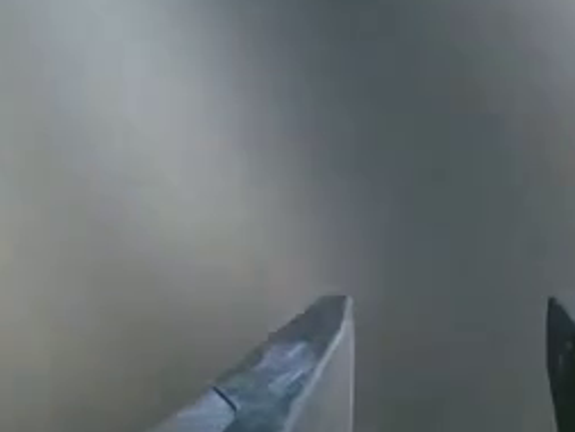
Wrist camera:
Operator: For this image, determine the depth of point 194,3. Report lengths in meters. Number only.
Robot: 0.190
Operator: For this image, determine the depth of point 319,189. Report lengths in meters. Number only.
Robot: 0.184
Operator: For this image, determine the depth of point 39,335. Report lengths in meters. Number only.
Robot: 0.173
Operator: For this image, determine the depth of point 185,242. Report lengths in meters. Number only.
Robot: 0.180
Operator: For this image, determine the depth of point 235,133. Report lengths in meters. Number only.
Robot: 0.185
Operator: For this image, determine the depth of point 319,62. Report lengths in meters. Number only.
Robot: 0.190
Operator: Could you estimate how far point 17,376 is from the camera (meters)? Number only.
Robot: 0.171
